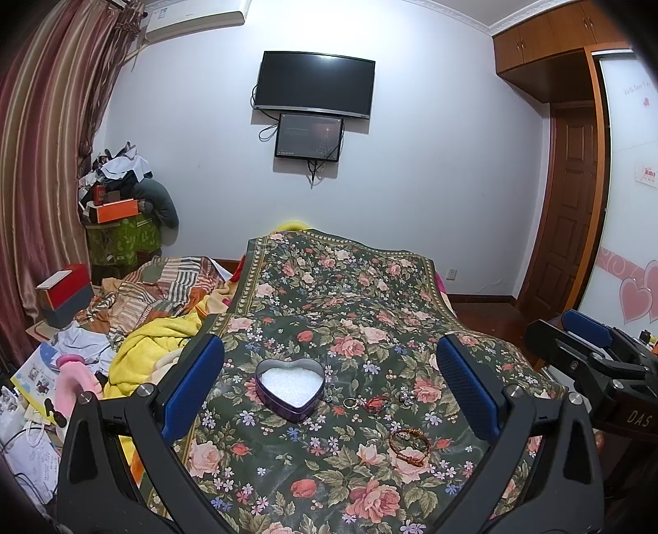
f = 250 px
**How far back from the lens is the spot at [534, 271] (meters)? Digits only.**
1.68

**How far back from the lens is the spot at [464, 235] (meters)? Digits only.**
1.76

**How far back from the lens is the spot at [215, 188] (meters)? Digits only.**
1.50

